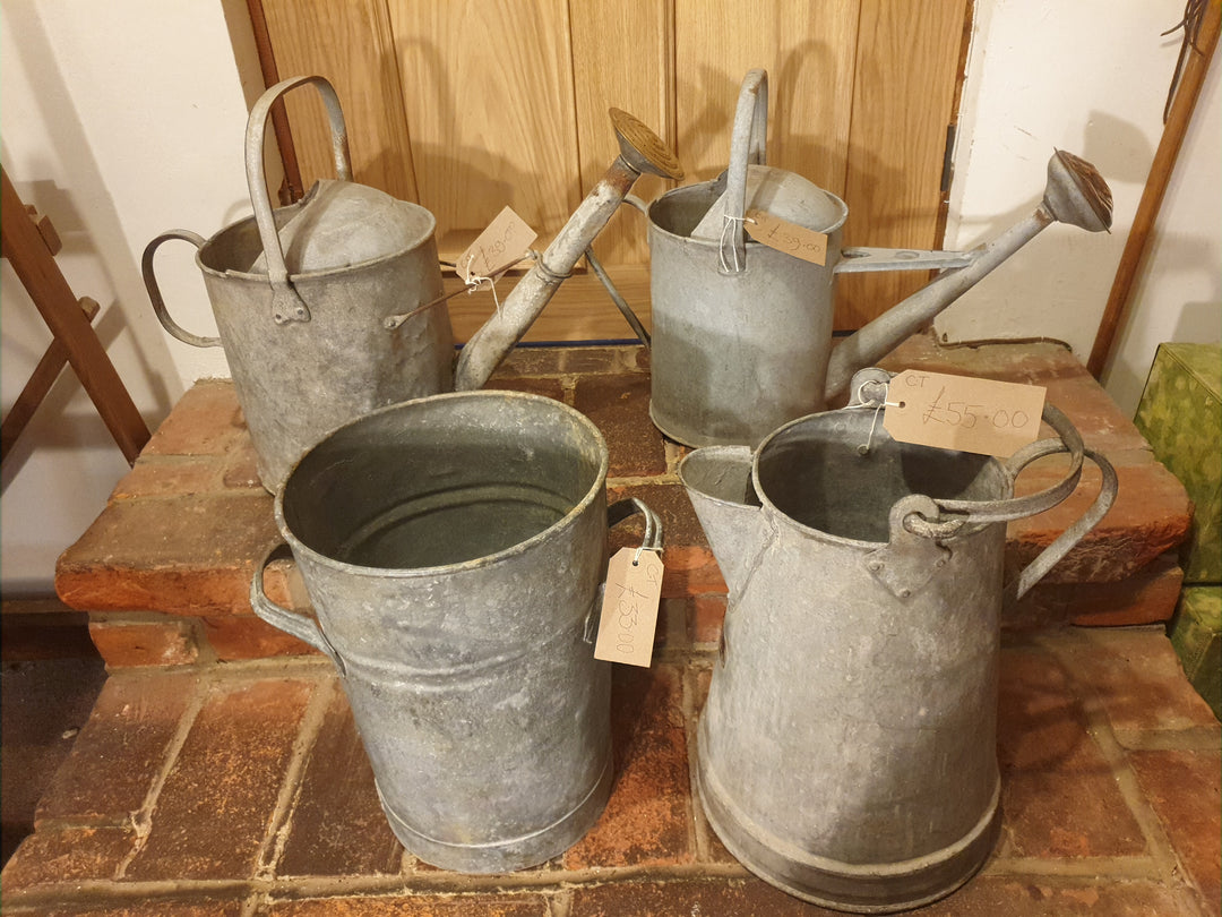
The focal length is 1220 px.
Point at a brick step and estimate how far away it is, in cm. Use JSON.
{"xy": [227, 515], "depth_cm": 140.1}
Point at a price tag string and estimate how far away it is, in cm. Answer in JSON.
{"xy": [876, 410], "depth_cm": 107.2}
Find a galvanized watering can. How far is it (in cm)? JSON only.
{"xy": [360, 292], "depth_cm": 122.9}
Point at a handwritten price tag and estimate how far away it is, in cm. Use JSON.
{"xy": [963, 412], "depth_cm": 98.0}
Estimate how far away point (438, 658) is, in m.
1.014
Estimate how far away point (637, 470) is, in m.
1.420
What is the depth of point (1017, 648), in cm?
138.8
